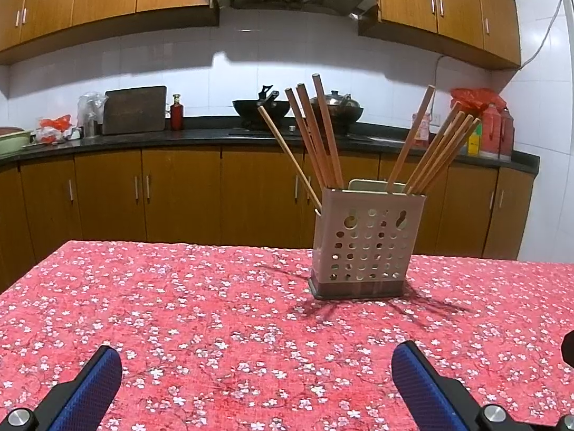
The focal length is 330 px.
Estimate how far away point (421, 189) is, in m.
0.358
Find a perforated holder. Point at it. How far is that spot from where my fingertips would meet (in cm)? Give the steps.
Where the fingertips would meet: at (256, 337), depth ≈ 13.1 cm
Perforated holder: at (364, 235), depth ≈ 37.7 cm
Forward = object depth - fingertip depth = 37.7 - 13.1 = 24.6 cm
Right of the fingertips ≈ 13.0 cm
Down from the fingertips ≈ -5.6 cm
Distance = sqrt(forward^2 + right^2 + down^2) = sqrt(24.6^2 + 13.0^2 + (-5.6)^2) = 28.4 cm
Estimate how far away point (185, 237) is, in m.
1.588
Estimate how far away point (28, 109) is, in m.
1.779
